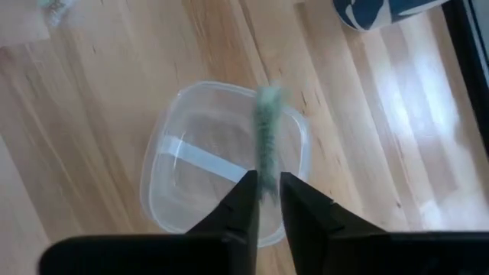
in-plane offset from the tool axis to the blue-and-white patterned mug ... right by 8.5 centimetres / up by 8.0 centimetres
gripper approach offset of the blue-and-white patterned mug ... 12.9 centimetres
